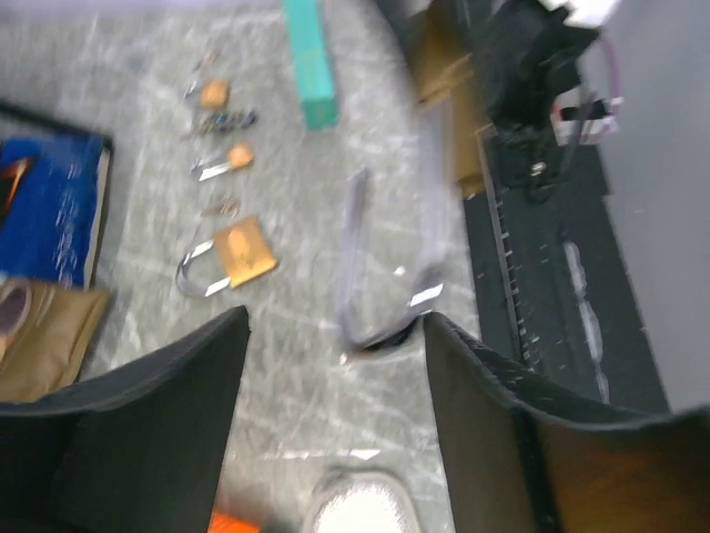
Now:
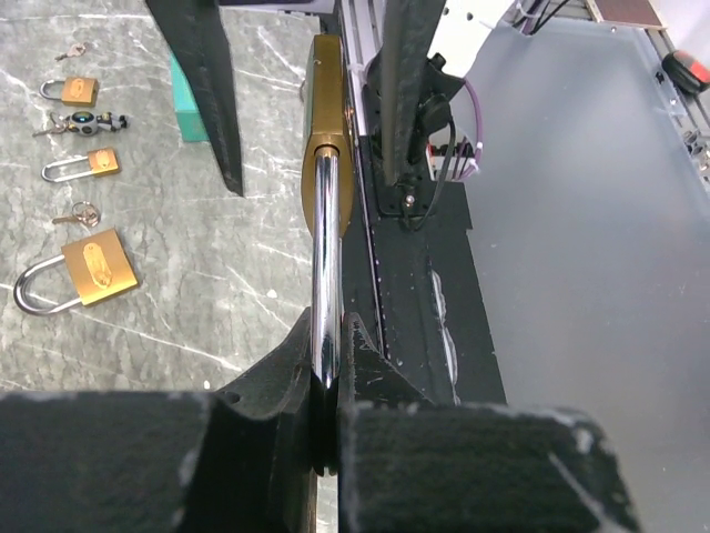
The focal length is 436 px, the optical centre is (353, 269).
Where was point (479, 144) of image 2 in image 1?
[618, 100]
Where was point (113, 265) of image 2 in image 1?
[254, 249]
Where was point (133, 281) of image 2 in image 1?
[272, 263]
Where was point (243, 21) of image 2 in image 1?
[353, 5]
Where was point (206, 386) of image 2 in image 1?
[343, 361]
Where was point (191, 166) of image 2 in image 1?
[315, 152]
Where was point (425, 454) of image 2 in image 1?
on the gripper
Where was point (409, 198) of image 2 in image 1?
[537, 166]
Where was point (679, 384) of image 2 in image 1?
out of view
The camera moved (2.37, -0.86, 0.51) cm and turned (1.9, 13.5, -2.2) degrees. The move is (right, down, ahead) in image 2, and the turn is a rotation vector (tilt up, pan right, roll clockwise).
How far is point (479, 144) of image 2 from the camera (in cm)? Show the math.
In image 1: (618, 100)
Lens distortion: small
Corrected for the turn = (618, 100) rotated by (-1.9, -13.5, 2.2) degrees = (496, 140)
Disparity in x = 496 - 479 = 17 px
Pixels from centre = 496 - 353 = 143 px
Depth = (focal length · move right - pixels from centre · move ahead) / disparity = (436 · 2.37 - 143 · 0.51) / 17 = (1033.32 - 72.93) / 17 = 960.39 / 17 = 56.5 cm
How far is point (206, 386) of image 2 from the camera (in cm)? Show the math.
In image 1: (343, 361)
Lens distortion: small
Corrected for the turn = (343, 361) rotated by (-1.9, -13.5, 2.2) degrees = (233, 377)
Disparity in x = 233 - 206 = 27 px
Pixels from centre = 233 - 353 = -120 px
Depth = (focal length · move right - pixels from centre · move ahead) / disparity = (436 · 2.37 - (-120) · 0.51) / 27 = (1033.32 - (-61.2)) / 27 = 1094.52 / 27 = 40.5 cm
